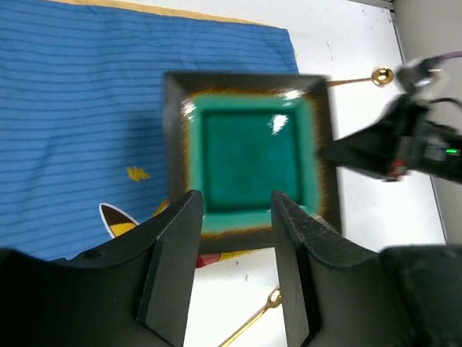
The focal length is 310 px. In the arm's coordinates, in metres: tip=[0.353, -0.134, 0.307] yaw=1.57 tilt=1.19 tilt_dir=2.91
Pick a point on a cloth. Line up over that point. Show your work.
Cloth: at (79, 69)
Spot straight below the gripper: (130, 221)
Gap right in the image ≈ -0.080 m
Gap up in the image ≈ 0.184 m
Image right, in the arm's axes = (cos(yaw), sin(yaw)) = (cos(1.57), sin(1.57)) = (0.001, 1.000)
Image up, in the arm's axes = (-sin(yaw), cos(yaw)) = (-1.000, 0.001)
Move = gap right · image right + gap up · image up = -0.080 · (0.001, 1.000) + 0.184 · (-1.000, 0.001) = (-0.184, -0.080) m
Goal = tip + move = (0.353, -0.134) + (-0.184, -0.080) = (0.169, -0.214) m
Length of the move = √((-0.184)² + (-0.080)²) = 0.201 m
Already lined up (within 0.02 m)? 0.201 ≥ 0.02, so no
